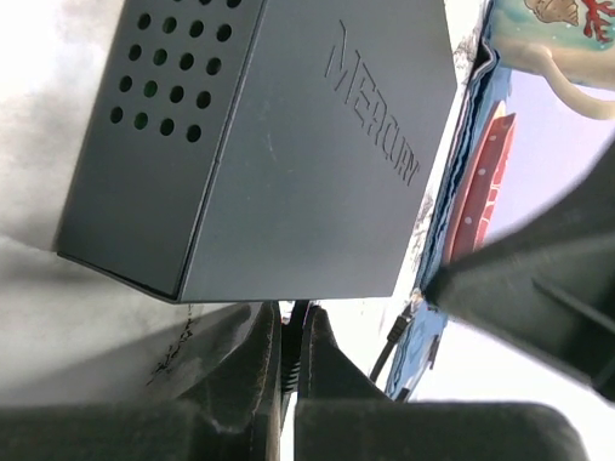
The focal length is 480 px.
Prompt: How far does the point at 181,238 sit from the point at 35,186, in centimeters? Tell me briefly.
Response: The estimated distance from the point at 181,238 to the point at 35,186 is 2.4 centimeters.

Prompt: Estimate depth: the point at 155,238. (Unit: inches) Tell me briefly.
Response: The point at 155,238 has a depth from the camera of 2.7 inches.

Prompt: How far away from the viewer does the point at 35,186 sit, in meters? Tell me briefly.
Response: The depth of the point at 35,186 is 0.071 meters.

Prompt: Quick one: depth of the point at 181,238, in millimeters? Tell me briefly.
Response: The distance from the camera to the point at 181,238 is 67 millimeters.

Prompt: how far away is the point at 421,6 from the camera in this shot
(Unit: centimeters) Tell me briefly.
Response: The point at 421,6 lies at roughly 12.5 centimeters from the camera.

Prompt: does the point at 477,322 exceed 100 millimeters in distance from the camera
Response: Yes

